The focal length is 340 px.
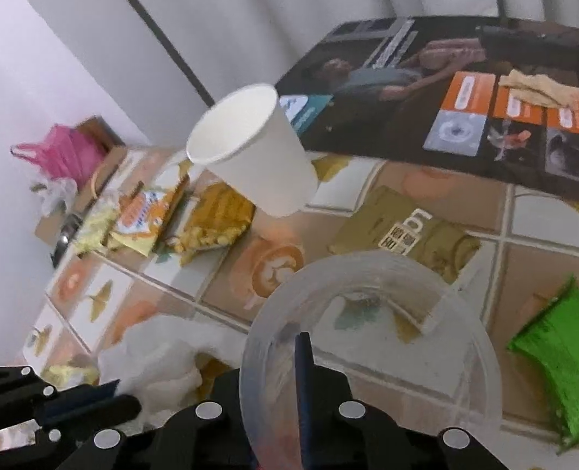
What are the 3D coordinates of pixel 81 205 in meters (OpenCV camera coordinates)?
(-0.647, -0.104, 0.909)

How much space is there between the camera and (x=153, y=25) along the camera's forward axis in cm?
95.4

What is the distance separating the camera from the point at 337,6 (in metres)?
0.715

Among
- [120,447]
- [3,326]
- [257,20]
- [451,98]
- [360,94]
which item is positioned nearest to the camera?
[120,447]

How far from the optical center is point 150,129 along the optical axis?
1.062 metres

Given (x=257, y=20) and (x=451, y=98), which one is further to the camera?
(x=257, y=20)

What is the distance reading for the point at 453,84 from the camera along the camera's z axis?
0.325m

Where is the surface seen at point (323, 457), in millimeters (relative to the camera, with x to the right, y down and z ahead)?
(8, 50, 64)

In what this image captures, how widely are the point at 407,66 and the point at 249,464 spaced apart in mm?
453

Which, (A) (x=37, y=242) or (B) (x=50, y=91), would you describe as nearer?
(B) (x=50, y=91)

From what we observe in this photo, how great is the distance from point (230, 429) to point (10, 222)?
147.5cm

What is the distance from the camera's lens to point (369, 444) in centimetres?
6.3

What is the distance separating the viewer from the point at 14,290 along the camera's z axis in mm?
1056

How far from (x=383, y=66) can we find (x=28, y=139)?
135.9cm

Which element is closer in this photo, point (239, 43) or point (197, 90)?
point (239, 43)

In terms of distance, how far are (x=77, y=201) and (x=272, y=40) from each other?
0.782 metres

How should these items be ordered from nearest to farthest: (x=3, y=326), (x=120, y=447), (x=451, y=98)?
(x=120, y=447), (x=451, y=98), (x=3, y=326)

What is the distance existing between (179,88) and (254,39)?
1.271 feet

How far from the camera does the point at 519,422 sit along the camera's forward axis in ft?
0.368

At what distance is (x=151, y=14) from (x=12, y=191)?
2.864 ft

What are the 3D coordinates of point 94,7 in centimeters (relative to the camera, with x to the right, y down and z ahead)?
(-62.3, -76.3, 77.4)

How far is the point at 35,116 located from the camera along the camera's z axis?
104.2cm

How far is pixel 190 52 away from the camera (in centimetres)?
101.6
